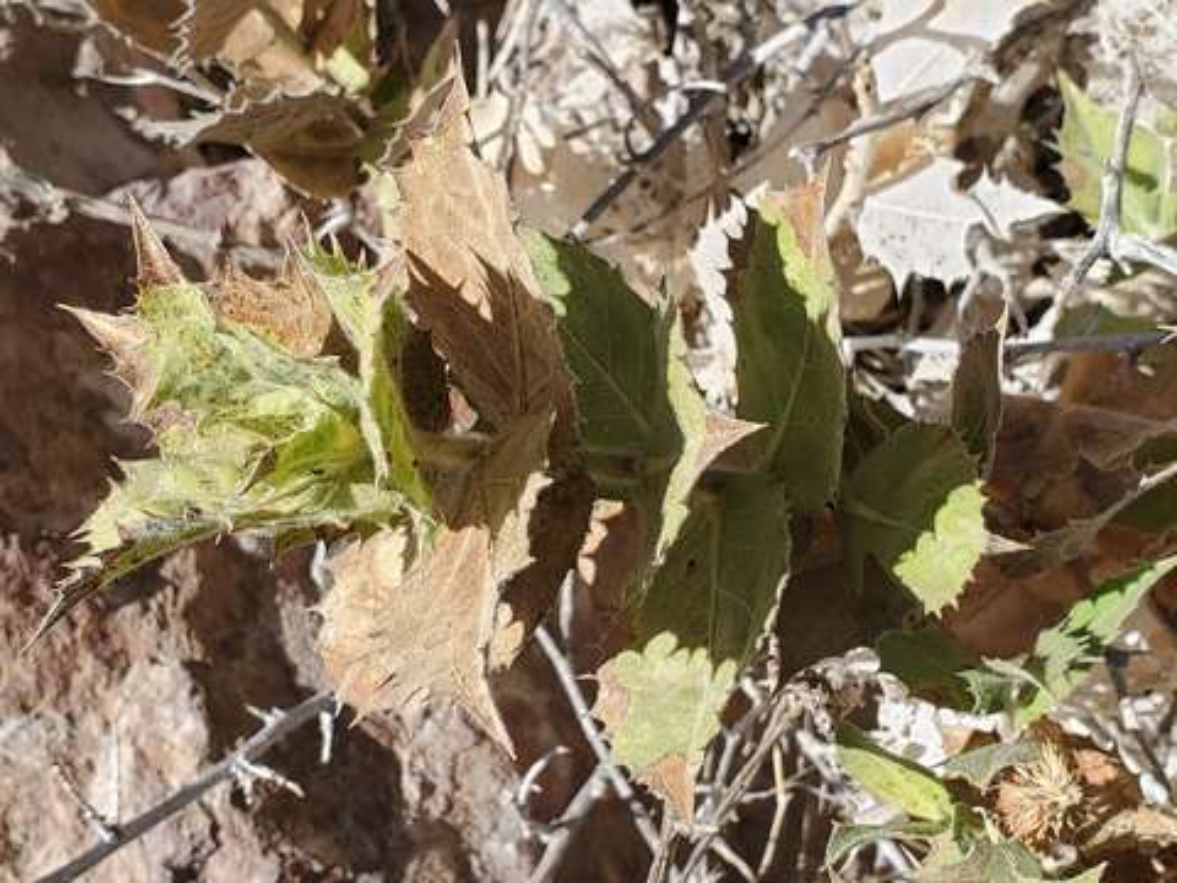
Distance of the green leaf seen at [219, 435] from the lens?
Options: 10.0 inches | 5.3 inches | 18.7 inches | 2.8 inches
10.0 inches
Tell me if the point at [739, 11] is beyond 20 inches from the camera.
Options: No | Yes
No
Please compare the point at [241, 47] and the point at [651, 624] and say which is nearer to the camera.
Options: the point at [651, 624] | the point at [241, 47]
the point at [651, 624]
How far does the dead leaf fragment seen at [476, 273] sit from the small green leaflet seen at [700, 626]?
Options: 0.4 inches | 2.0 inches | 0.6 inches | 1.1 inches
2.0 inches
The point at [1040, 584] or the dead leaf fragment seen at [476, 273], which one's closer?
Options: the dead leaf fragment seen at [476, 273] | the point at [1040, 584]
the dead leaf fragment seen at [476, 273]
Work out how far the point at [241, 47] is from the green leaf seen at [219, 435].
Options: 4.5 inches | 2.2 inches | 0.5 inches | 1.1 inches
4.5 inches
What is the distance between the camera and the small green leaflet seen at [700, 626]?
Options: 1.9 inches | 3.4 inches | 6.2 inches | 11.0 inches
11.0 inches
